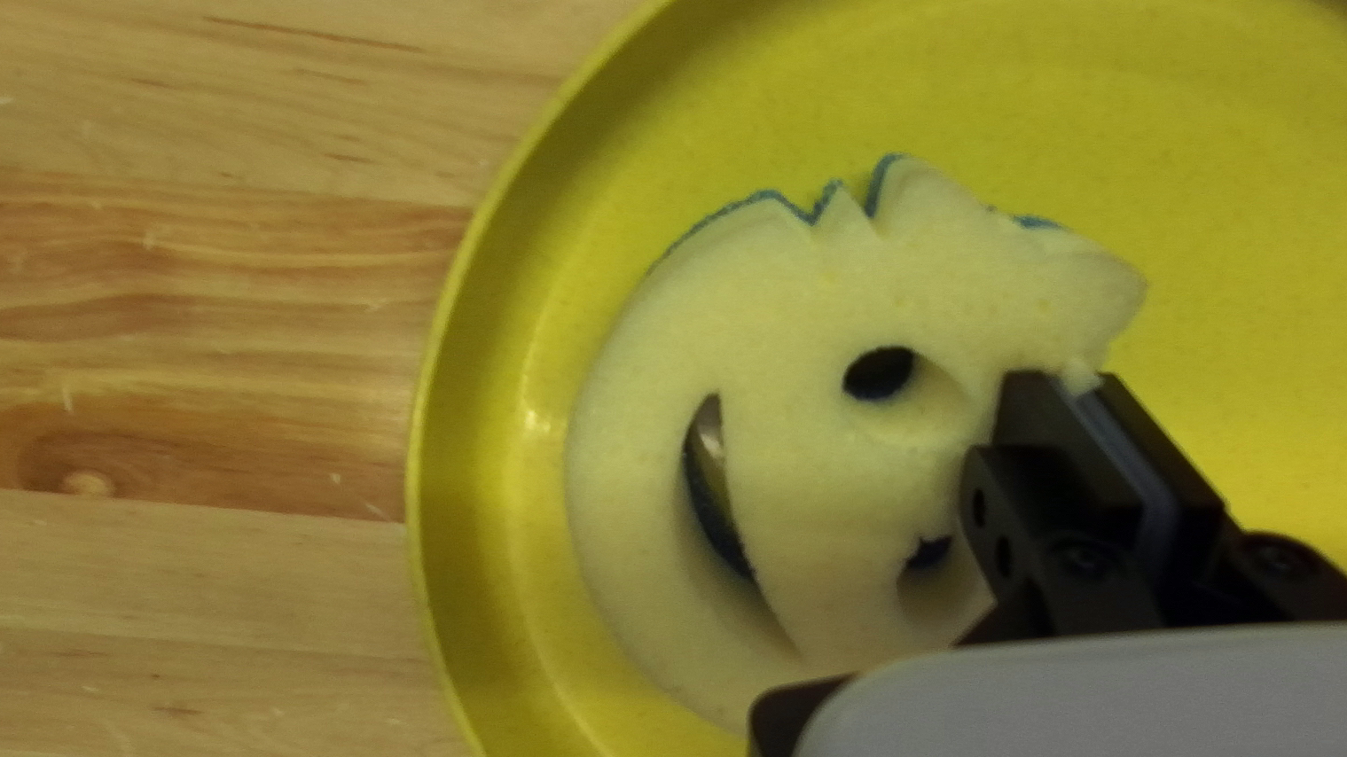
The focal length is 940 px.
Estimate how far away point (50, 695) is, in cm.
22.7
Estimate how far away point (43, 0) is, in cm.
17.6
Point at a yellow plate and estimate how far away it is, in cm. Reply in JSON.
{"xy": [1250, 108], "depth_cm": 17.5}
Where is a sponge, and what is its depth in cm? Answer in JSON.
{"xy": [825, 331], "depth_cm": 15.3}
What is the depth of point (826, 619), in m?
0.171
